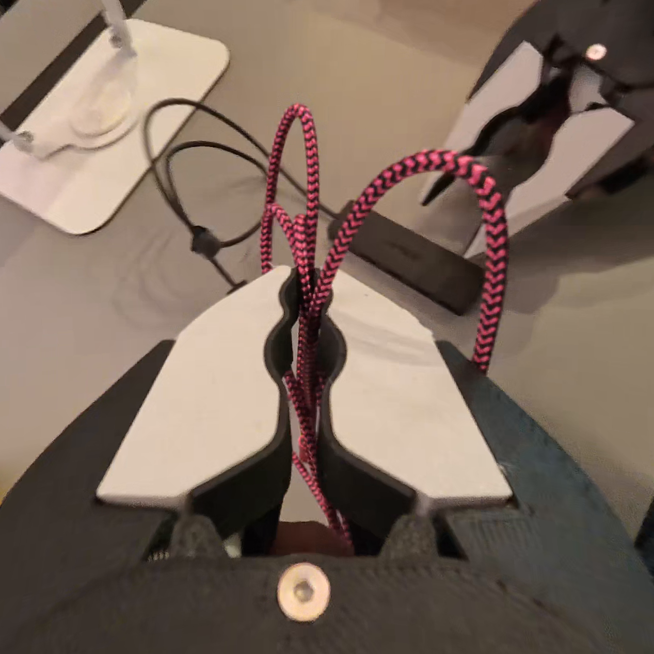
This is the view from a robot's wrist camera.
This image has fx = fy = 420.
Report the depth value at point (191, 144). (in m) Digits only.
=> 0.295
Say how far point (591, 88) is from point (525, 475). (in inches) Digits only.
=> 9.1
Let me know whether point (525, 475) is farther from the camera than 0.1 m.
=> No.
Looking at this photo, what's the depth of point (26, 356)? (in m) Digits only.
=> 0.311
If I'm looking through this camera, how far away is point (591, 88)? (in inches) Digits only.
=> 8.4
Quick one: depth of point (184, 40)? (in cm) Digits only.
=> 38.6
